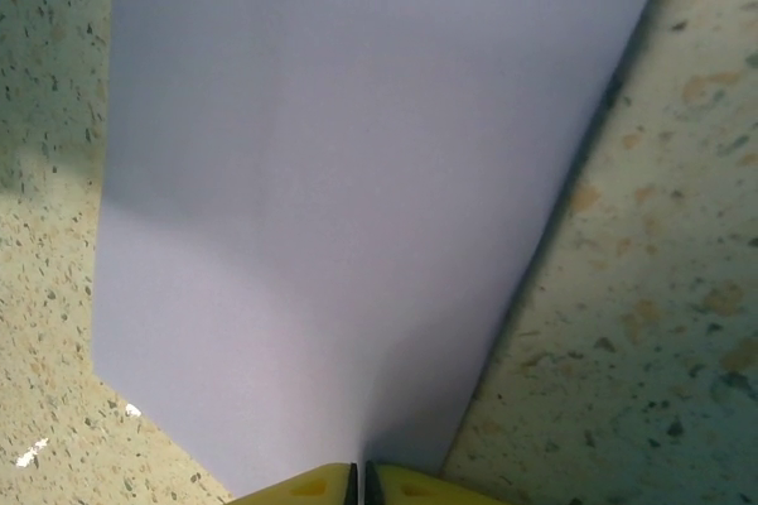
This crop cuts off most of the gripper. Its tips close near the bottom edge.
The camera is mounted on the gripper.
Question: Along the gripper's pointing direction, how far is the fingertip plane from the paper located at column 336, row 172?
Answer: 0.016 m.

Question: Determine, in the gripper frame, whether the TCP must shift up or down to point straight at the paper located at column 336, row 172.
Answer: Up.

